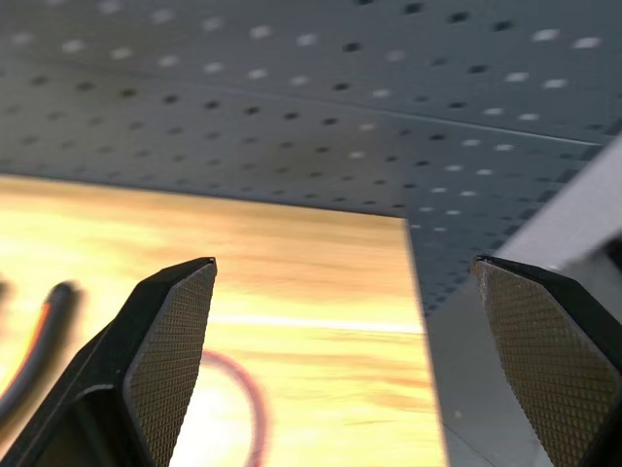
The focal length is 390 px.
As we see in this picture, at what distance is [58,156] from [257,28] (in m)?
0.18

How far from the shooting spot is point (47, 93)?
0.779 ft

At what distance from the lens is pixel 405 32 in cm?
19.6

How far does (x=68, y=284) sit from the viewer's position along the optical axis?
243 millimetres

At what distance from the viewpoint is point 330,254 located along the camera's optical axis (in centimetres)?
28.5

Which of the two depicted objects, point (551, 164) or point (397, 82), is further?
point (551, 164)

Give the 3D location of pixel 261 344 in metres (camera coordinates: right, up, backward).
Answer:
(-0.028, -0.070, -0.240)

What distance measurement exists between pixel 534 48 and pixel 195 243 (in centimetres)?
23.8

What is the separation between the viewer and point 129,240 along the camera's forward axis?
269mm

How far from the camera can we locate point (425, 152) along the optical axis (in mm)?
268

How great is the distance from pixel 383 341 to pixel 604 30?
212 millimetres

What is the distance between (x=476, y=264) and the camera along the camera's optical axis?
10.4 cm

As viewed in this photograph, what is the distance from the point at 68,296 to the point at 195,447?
122mm

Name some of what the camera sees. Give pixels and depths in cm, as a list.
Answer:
- tape (252, 404): 21.9 cm

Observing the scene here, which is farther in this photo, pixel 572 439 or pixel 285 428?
pixel 285 428

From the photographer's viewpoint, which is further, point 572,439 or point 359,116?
point 359,116

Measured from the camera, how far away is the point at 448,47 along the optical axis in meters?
0.20

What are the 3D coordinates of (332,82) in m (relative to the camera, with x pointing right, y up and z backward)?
(0.016, 0.089, -0.225)
